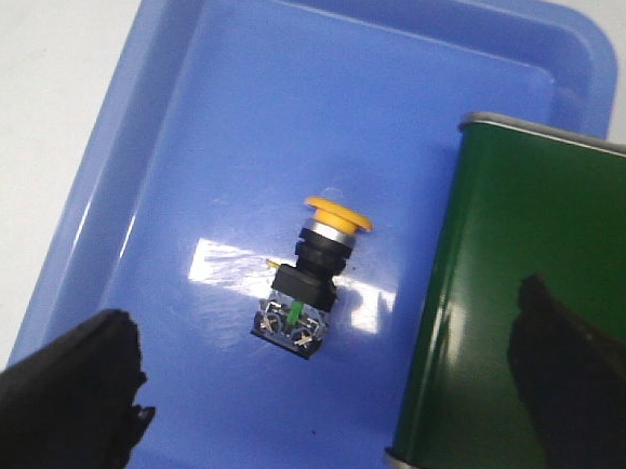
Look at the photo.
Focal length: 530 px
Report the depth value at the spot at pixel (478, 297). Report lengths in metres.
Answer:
0.230m
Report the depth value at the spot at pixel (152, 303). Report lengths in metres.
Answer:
0.297m
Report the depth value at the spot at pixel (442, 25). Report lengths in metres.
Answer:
0.303m
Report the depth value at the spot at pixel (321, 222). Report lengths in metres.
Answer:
0.272m
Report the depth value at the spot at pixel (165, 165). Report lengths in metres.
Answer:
0.309m
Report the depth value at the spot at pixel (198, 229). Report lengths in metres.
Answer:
0.303m
